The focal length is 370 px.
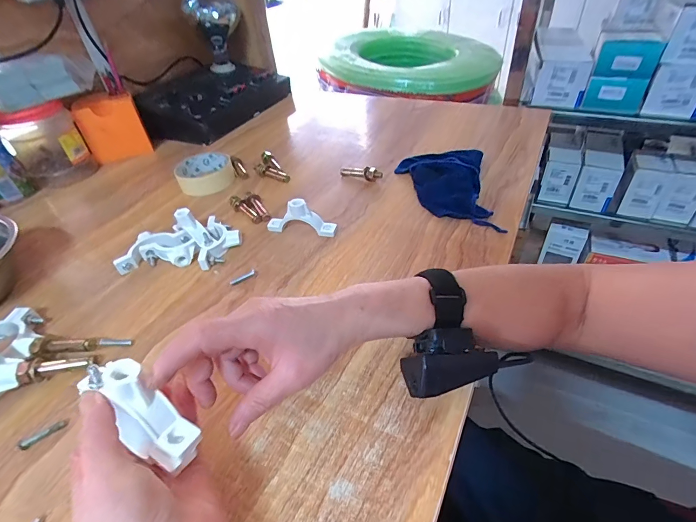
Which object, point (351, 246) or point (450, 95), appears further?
point (450, 95)

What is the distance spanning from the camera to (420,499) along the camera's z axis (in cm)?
24.0

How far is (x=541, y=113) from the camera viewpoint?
2.410ft

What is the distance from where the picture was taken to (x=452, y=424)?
0.273 metres

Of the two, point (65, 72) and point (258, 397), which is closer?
point (258, 397)

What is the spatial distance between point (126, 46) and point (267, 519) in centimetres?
101.3

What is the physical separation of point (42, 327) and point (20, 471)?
0.519 ft

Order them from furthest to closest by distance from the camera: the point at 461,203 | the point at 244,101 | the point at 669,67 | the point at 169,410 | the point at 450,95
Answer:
1. the point at 450,95
2. the point at 244,101
3. the point at 669,67
4. the point at 461,203
5. the point at 169,410

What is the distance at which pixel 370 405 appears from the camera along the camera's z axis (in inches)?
11.36

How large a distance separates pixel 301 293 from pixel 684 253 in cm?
95.0

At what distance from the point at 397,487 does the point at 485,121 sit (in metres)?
0.686

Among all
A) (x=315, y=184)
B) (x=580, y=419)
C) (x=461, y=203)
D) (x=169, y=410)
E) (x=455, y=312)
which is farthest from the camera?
(x=580, y=419)

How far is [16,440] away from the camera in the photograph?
11.39 inches

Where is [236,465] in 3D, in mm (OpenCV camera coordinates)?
(-80, 146, 263)

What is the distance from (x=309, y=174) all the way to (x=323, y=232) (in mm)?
162

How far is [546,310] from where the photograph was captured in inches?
11.64

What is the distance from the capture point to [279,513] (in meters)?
0.239

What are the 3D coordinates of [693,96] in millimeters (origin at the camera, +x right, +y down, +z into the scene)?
(592, -282, 630)

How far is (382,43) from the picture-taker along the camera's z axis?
1.255 meters

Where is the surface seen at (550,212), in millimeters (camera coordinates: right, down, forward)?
(471, -114, 854)

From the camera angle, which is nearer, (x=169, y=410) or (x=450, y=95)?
(x=169, y=410)

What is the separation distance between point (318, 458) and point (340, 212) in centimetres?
31.4

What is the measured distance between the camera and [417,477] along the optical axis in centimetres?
24.9
